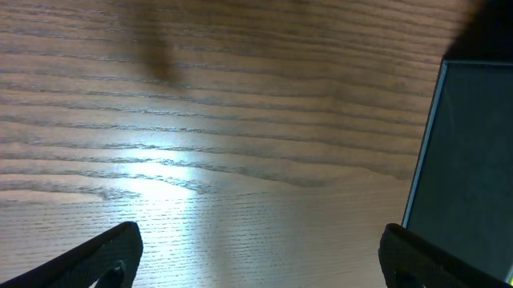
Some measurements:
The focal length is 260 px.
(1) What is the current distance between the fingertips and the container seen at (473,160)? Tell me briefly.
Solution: I'd put it at 16.7 centimetres.
